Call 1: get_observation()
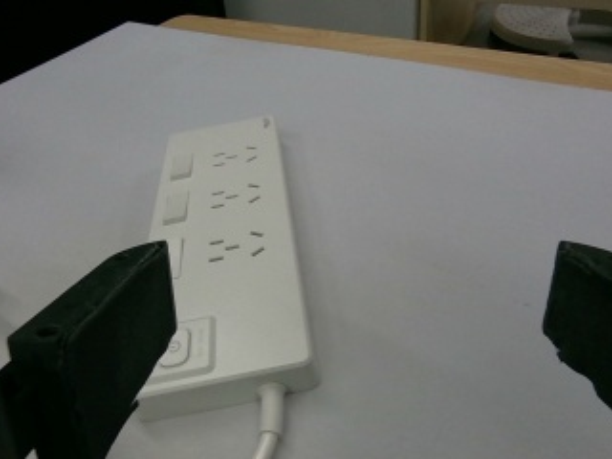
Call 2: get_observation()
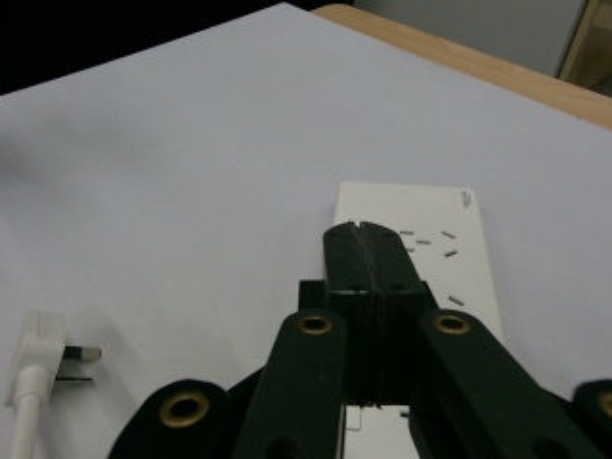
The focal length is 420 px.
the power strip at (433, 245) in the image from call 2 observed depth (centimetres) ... 22
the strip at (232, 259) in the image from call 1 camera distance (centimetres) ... 23
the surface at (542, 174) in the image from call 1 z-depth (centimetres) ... 27
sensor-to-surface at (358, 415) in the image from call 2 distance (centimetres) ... 17
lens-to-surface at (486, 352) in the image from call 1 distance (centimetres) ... 19
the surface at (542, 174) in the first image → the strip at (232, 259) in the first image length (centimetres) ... 21
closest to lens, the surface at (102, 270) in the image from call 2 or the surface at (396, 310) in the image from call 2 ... surface at (396, 310) in the image from call 2
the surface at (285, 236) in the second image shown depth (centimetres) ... 27
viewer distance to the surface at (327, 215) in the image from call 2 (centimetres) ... 28
